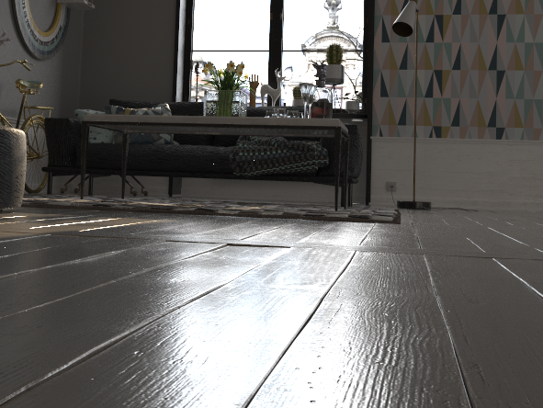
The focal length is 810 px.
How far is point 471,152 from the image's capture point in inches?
278

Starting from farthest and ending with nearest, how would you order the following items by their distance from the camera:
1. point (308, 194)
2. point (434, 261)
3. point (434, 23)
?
point (308, 194), point (434, 23), point (434, 261)

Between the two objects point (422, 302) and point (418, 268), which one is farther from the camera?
point (418, 268)

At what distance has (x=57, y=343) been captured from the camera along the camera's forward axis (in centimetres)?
74

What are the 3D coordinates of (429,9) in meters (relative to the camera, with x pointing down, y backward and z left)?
(-1.71, -7.10, -1.39)

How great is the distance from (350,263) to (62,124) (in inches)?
181

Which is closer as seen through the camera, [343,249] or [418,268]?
[418,268]

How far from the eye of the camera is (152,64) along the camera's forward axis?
7497 millimetres

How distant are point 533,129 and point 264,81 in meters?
32.1

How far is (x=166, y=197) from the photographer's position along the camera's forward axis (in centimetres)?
708

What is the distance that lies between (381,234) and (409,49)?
4.74 meters

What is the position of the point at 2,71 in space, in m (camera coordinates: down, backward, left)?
(-1.02, -6.11, 2.08)

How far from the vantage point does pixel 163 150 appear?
5.79 meters

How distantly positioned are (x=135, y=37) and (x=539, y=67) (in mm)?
3630

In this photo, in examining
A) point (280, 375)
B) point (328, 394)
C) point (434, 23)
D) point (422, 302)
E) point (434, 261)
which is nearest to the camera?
point (328, 394)

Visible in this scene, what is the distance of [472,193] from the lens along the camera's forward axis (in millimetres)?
7076

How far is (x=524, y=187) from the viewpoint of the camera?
7.01 meters

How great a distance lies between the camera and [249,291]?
119 cm

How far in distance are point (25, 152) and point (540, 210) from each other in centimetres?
493

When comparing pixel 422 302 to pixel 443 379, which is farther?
pixel 422 302

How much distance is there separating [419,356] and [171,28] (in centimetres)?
699

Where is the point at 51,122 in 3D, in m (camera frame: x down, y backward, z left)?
(-0.60, -5.92, 1.63)

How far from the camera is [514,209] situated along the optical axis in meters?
7.00
